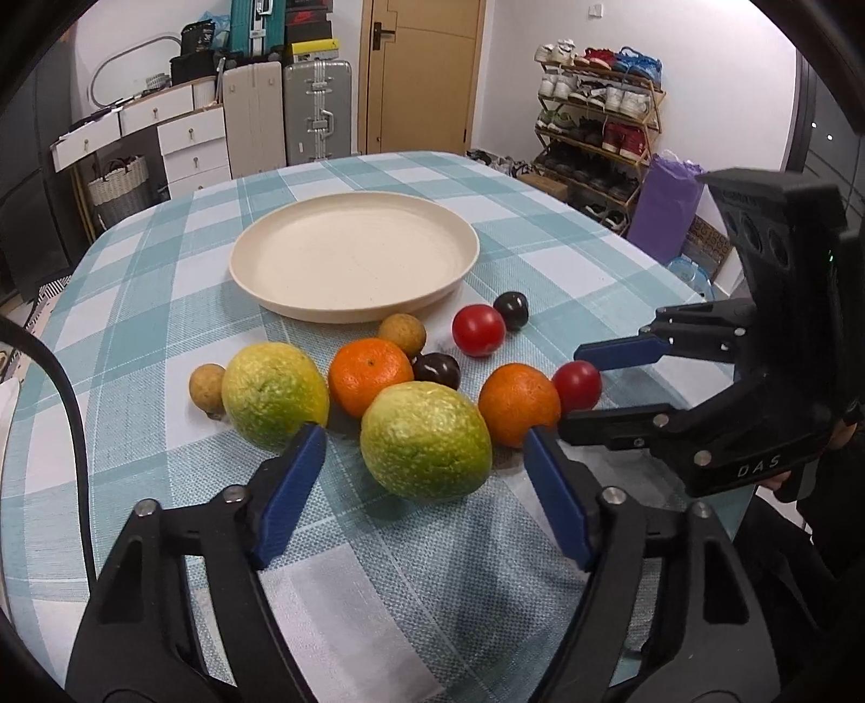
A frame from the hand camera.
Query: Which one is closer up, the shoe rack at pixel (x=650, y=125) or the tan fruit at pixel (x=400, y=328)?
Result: the tan fruit
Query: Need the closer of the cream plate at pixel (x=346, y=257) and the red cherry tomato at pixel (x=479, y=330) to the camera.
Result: the red cherry tomato
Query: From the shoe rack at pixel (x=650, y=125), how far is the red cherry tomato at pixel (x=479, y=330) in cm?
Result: about 192.3cm
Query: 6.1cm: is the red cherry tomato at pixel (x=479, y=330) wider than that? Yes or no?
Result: no
